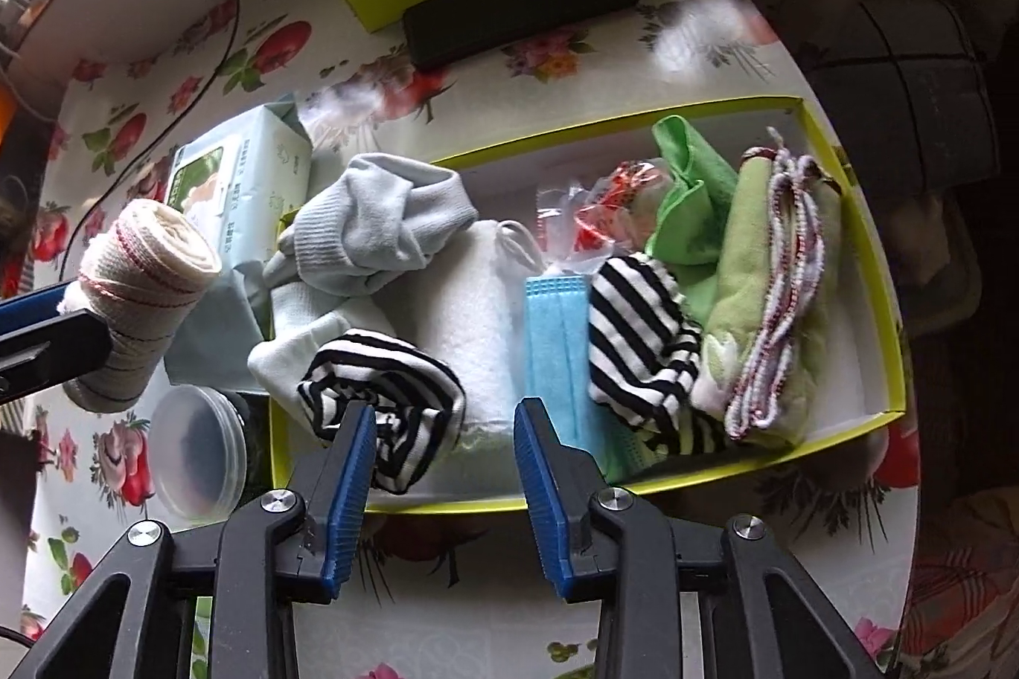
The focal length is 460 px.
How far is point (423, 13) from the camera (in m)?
0.294
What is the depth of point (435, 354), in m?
0.191
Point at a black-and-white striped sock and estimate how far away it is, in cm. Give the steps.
Position in the image: (419, 401)
Opposite edges: (321, 347), (439, 450)
Apparent size = sqrt((439 - 321)^2 + (450 - 347)^2) = 157 px
Physical size: about 6.2 cm
Distance = focal length * physical size / apparent size = 460 * 6.2 / 157 = 18.2 cm
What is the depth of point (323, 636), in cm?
19.8
